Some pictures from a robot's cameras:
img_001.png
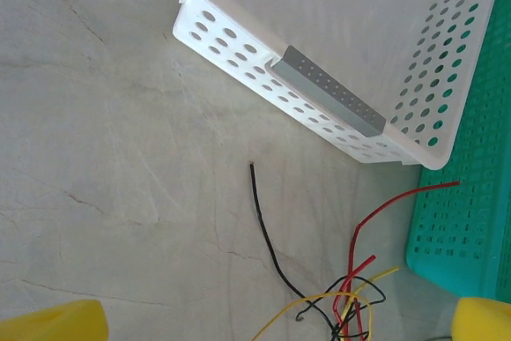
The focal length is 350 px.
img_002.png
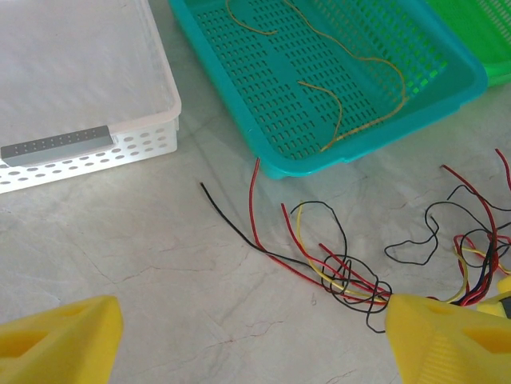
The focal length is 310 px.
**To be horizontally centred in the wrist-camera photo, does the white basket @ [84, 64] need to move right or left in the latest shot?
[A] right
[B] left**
[A]

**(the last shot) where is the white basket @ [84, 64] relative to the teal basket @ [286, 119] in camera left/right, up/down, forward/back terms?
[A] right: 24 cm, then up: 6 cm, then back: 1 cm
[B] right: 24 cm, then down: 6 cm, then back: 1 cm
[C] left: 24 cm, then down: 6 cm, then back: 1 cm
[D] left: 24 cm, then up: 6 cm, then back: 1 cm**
[D]

